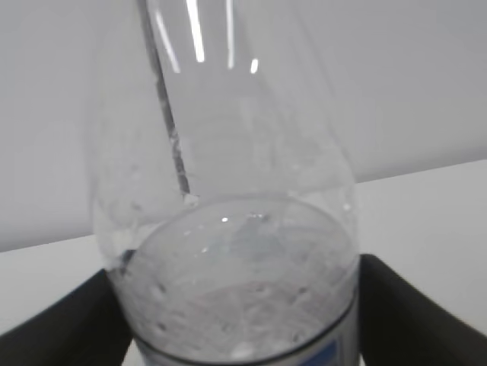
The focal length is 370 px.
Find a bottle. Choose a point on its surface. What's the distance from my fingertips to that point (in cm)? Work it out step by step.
Where the fingertips would meet: pixel (252, 281), depth ~ 12.0 cm
Bottle: pixel (207, 70), depth ~ 32.1 cm
Forward = object depth - fingertip depth = 32.1 - 12.0 = 20.1 cm
Right of the fingertips ~ -3.4 cm
Down from the fingertips ~ -12.1 cm
Straight-line distance = sqrt(forward**2 + right**2 + down**2) = sqrt(20.1**2 + (-3.4)**2 + (-12.1)**2) = 23.7 cm
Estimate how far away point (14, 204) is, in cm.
35.5
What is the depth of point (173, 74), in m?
0.320
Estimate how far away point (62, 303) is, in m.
0.086
